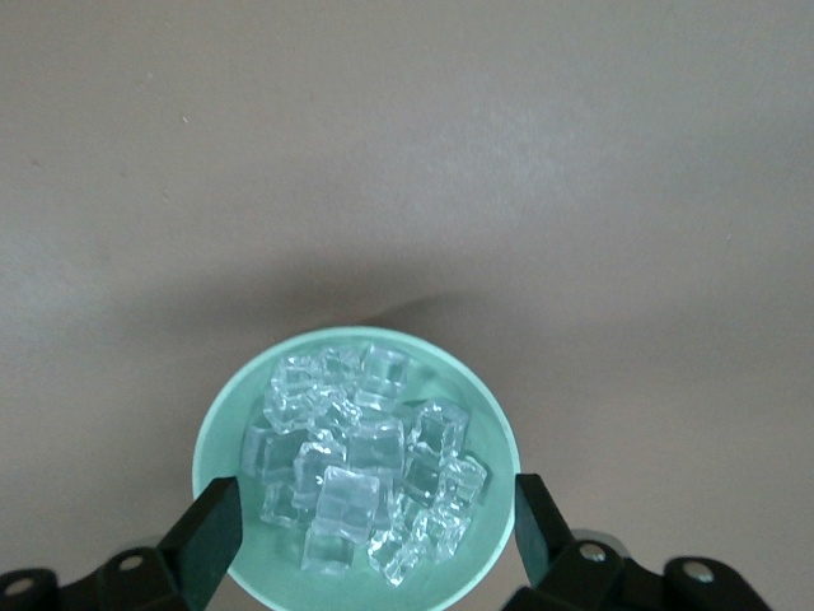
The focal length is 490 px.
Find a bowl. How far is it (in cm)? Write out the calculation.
Location: (267, 572)
Endpoints: (192, 469), (519, 469)
Size in pixels = 519 - 192 = 327 px
True size: about 13.7 cm
Depth = focal length * true size / size in pixels = 490 * 13.7 / 327 = 20.5 cm
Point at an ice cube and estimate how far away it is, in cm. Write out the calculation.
Location: (349, 497)
Endpoints: (338, 535), (355, 473)
Size in pixels = sqrt((355 - 338)^2 + (535 - 473)^2) = 64 px
True size: about 3.1 cm
Depth = focal length * true size / size in pixels = 490 * 3.1 / 64 = 23.7 cm
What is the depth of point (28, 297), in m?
0.243
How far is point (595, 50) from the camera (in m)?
0.229
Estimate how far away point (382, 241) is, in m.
0.241
